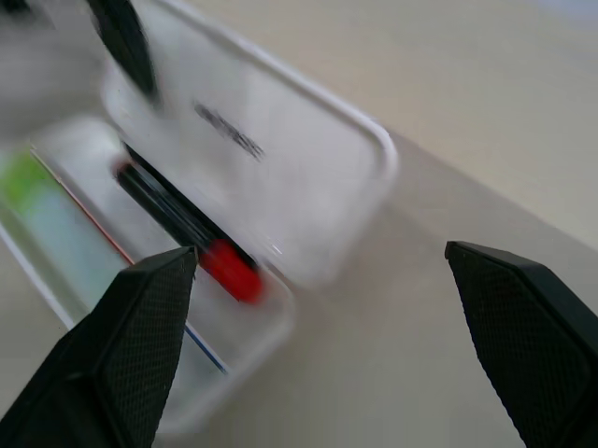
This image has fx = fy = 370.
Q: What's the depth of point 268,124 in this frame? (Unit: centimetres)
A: around 18.1 centimetres
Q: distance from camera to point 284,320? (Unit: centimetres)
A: around 19.3 centimetres
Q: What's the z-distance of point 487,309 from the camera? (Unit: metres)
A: around 0.081 metres
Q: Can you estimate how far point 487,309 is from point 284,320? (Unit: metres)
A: around 0.126 metres
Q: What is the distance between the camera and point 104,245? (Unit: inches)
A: around 8.6 inches
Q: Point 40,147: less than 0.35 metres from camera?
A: yes
